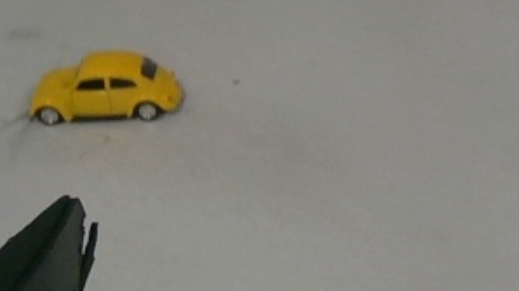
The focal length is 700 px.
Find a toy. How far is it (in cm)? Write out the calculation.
Location: (115, 84)
Edge pixels: (37, 90), (178, 82)
Size in the image = √((178 − 37)² + (90 − 82)²) = 141 px
True size ≈ 10.4 cm
Distance from the camera = focal length × true size ÷ size in the image = 700 × 10.4 ÷ 141 = 51.6 cm
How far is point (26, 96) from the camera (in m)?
0.56
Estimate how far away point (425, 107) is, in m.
0.54
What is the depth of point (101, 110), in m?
0.51
